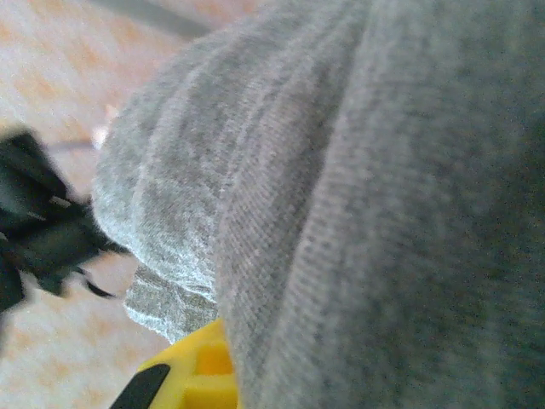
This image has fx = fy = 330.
Could you estimate how far the spot at pixel (30, 48) is from the camera in cm? Leave out the unit. Answer: 52.8
Range to the spot at pixel (403, 259) in cm? Leave out the unit. Answer: 4.6
Tell me if the spot at pixel (282, 178) is farther away than the spot at pixel (81, 391). Answer: Nope
